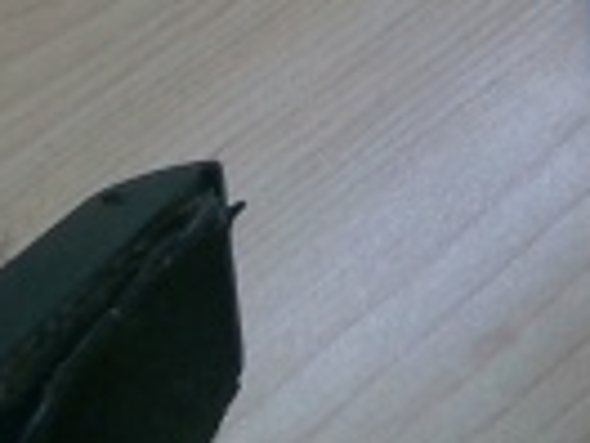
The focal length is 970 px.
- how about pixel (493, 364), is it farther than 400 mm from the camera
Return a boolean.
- false
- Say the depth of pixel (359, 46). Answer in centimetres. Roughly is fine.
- Estimated at 20 cm.
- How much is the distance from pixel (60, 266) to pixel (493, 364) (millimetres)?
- Roughly 116 mm in a straight line.
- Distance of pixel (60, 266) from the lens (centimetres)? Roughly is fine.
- 8 cm from the camera.
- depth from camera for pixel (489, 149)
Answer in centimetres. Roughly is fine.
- Looks like 18 cm.
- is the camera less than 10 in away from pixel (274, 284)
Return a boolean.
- true
